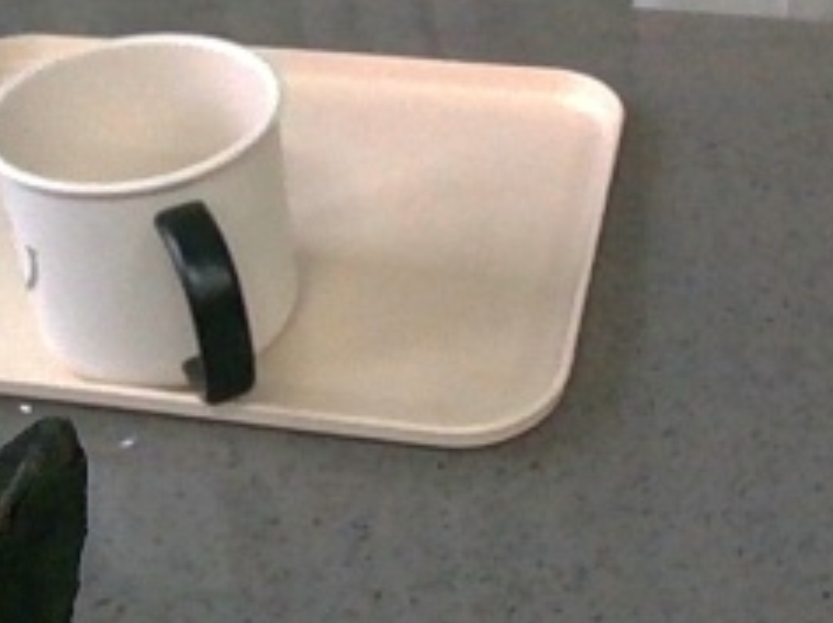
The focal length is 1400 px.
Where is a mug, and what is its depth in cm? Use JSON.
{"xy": [134, 152], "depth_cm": 49.6}
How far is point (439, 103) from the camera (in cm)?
61.6
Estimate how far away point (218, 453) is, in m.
0.436
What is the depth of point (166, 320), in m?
0.439
